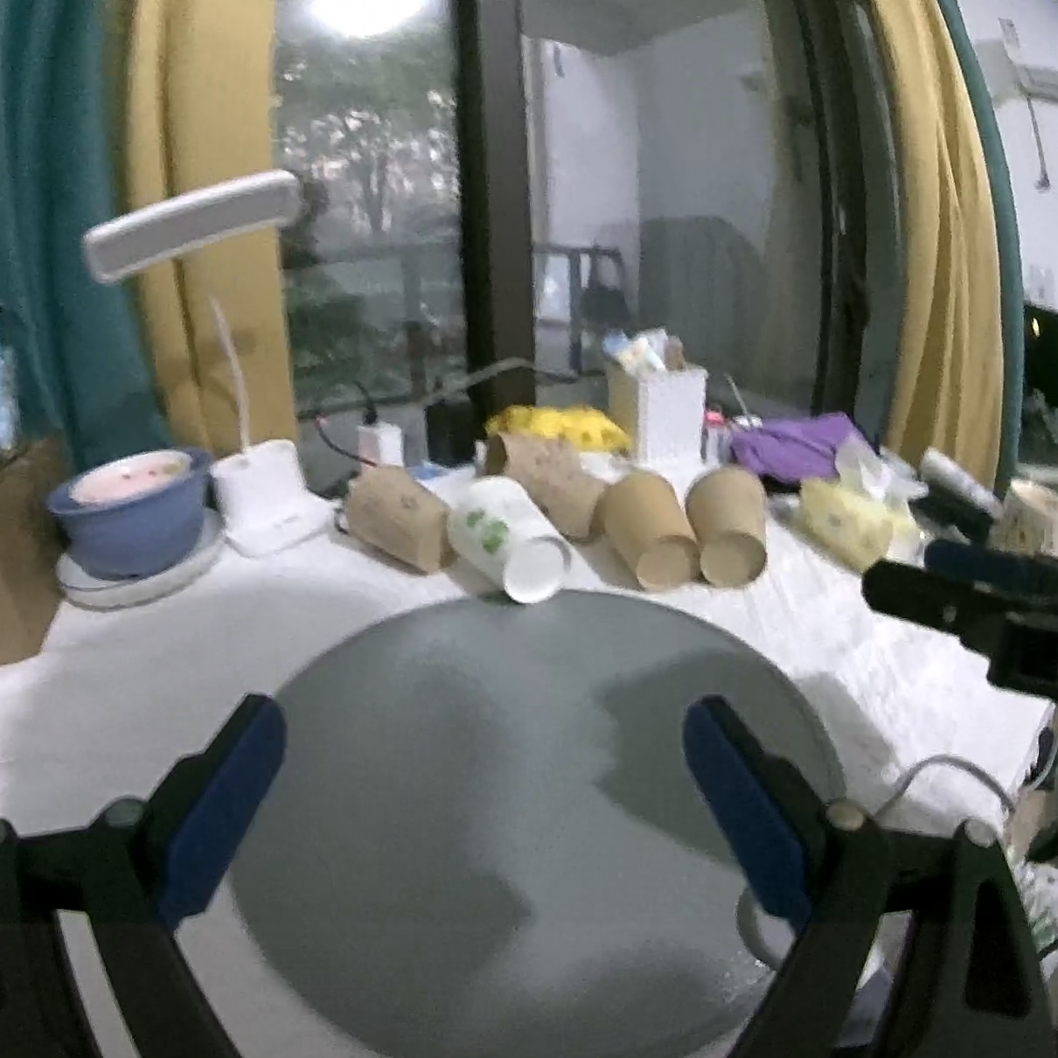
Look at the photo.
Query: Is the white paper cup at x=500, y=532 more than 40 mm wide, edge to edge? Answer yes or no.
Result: Yes.
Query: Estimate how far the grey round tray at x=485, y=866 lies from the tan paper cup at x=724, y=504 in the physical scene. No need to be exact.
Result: 305 mm.
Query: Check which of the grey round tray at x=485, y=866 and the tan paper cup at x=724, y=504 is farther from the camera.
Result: The tan paper cup.
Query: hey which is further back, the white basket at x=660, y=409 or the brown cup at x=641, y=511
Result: The white basket.
